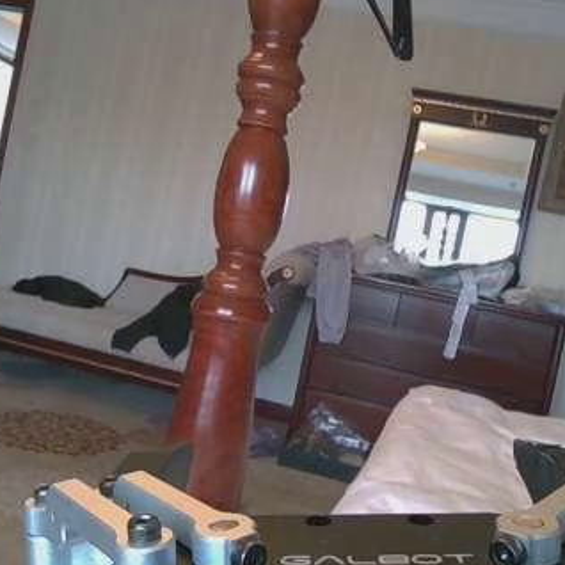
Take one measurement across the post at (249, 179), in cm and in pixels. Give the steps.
True span ≈ 7.4 cm
Opposite edges: (219, 175), (287, 186)
Span in pixels = √((287 - 219)² + (186 - 175)²) = 69 px
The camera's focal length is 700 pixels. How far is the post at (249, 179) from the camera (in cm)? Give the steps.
Distance from the camera = focal length × true span / span in pixels = 700 × 7.4 / 69 = 75.1 cm
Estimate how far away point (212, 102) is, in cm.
395.0
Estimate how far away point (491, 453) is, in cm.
123.7
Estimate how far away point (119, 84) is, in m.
4.058
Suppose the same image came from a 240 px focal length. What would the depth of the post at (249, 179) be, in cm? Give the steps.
Distance from the camera = focal length × true span / span in pixels = 240 × 7.4 / 69 = 25.7 cm
